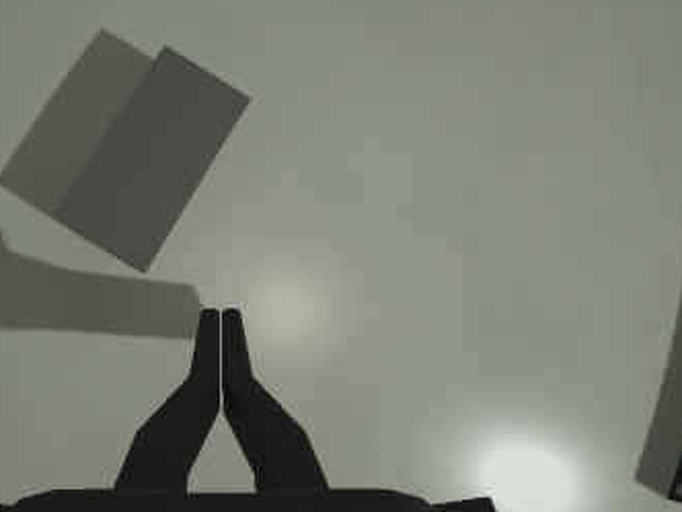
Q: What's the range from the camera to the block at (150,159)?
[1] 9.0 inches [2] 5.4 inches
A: 2
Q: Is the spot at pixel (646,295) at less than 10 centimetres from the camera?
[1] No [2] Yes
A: 1
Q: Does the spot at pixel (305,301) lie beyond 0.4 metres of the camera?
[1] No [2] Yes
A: 1
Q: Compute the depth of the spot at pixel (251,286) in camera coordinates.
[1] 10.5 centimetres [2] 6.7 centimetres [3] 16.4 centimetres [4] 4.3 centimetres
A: 3
